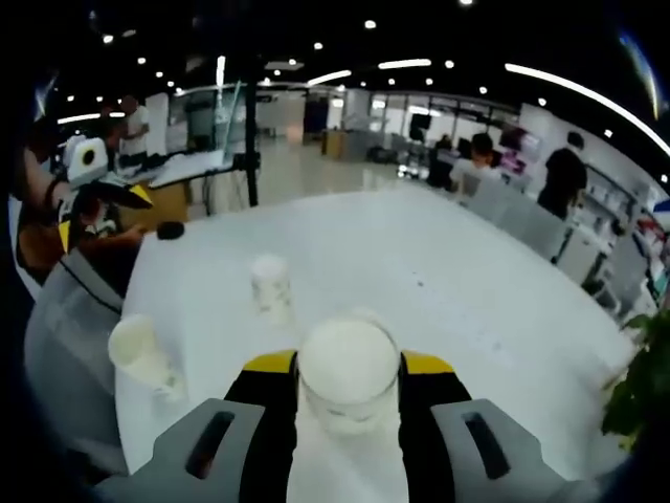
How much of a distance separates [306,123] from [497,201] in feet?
16.92

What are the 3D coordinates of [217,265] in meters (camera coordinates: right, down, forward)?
(-0.271, 0.022, 0.409)

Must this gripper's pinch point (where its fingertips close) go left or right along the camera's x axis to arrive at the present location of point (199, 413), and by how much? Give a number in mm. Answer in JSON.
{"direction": "left", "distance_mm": 60}

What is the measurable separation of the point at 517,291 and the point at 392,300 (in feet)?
1.17

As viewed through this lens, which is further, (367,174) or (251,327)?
(367,174)

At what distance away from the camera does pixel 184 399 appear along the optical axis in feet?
0.59

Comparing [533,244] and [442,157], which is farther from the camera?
[442,157]

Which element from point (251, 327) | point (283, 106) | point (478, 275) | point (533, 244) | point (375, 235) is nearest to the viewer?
point (251, 327)

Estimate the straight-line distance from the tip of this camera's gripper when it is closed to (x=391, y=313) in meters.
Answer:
0.25

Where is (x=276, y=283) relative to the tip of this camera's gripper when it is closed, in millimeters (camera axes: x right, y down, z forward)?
(-107, -16, 166)

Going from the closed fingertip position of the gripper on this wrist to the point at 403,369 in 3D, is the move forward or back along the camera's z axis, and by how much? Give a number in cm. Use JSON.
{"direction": "back", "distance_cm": 3.7}

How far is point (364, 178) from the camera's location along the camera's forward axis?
3.93 metres

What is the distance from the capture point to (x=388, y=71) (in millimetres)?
3914

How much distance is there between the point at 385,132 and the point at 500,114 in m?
2.82

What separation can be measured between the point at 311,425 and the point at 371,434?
70 mm

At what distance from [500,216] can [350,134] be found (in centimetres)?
433.8

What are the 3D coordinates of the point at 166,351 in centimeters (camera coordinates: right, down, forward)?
(-27.1, 14.6, 22.8)

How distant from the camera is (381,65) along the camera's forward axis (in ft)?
11.20

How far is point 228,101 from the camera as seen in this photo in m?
3.71

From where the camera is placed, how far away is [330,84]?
13.838ft

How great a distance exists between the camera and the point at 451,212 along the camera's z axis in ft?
2.71

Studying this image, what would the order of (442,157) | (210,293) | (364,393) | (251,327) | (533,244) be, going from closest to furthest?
1. (364,393)
2. (251,327)
3. (210,293)
4. (533,244)
5. (442,157)

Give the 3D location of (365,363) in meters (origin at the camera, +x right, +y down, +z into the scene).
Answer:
(0.009, 0.051, 0.096)

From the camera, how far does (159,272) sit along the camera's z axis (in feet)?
1.18

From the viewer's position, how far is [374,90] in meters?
4.26

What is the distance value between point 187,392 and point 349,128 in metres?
5.40
